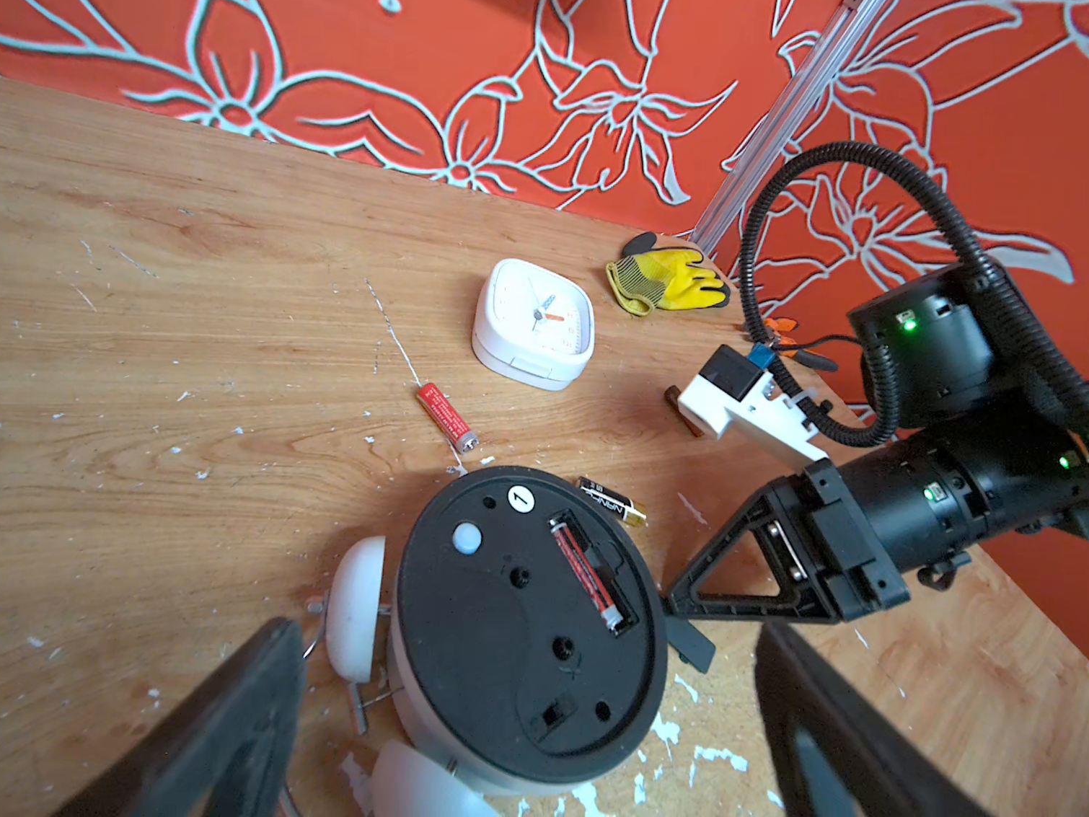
The true width of the round white alarm is 4 in.
The round white alarm at 535,316 and the red battery at 439,407 are 5 in apart.
Looking at the red battery at 439,407 and the round white alarm, the one further back is the round white alarm.
